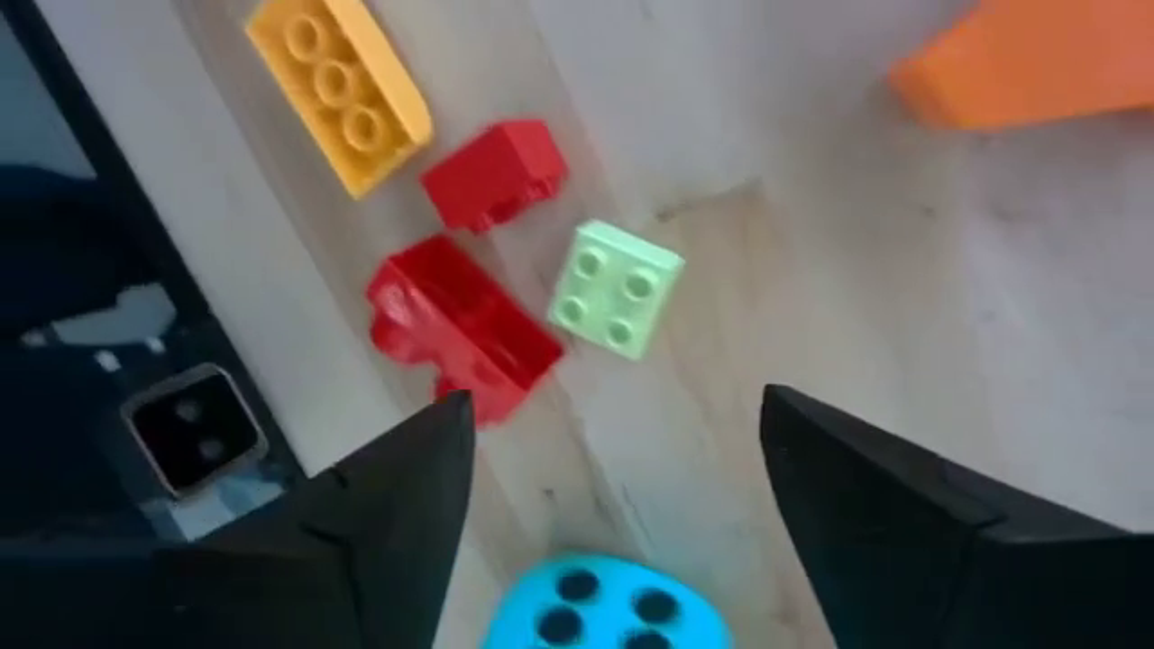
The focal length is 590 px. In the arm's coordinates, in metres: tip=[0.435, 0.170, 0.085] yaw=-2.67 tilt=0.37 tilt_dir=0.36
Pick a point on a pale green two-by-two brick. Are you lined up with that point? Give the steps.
Pale green two-by-two brick: pixel (619, 276)
Where the gripper would land: (709, 301)
Offset right in the image ≈ -0.024 m
Offset up in the image ≈ 0.011 m
Image right, in the arm's axes = (cos(yaw), sin(yaw)) = (cos(-2.67), sin(-2.67)) = (-0.891, -0.454)
Image up, in the arm's axes = (-sin(yaw), cos(yaw)) = (0.454, -0.891)
Move = offset right × image right + offset up × image up = -0.024 × (-0.891, -0.454) + 0.011 × (0.454, -0.891) = (0.026, 0.001) m
New position = tip + move = (0.435, 0.170) + (0.026, 0.001) = (0.461, 0.171) m
Distance to move = √(0.026² + 0.001²) = 0.026 m
Lined up (within 0.02 m)? 0.026 ≥ 0.02, so no
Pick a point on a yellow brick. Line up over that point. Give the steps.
Yellow brick: pixel (318, 38)
Where the gripper would land: (709, 301)
Offset right in the image ≈ -0.119 m
Offset up in the image ≈ 0.080 m
Image right, in the arm's axes = (cos(yaw), sin(yaw)) = (cos(-2.67), sin(-2.67)) = (-0.891, -0.454)
Image up, in the arm's axes = (-sin(yaw), cos(yaw)) = (0.454, -0.891)
Move = offset right × image right + offset up × image up = -0.119 × (-0.891, -0.454) + 0.080 × (0.454, -0.891) = (0.142, -0.017) m
New position = tip + move = (0.435, 0.170) + (0.142, -0.017) = (0.577, 0.153) m
Distance to move = √(0.142² + (-0.017)²) = 0.143 m
Lined up before the move (within 0.02 m)? 0.143 ≥ 0.02, so no
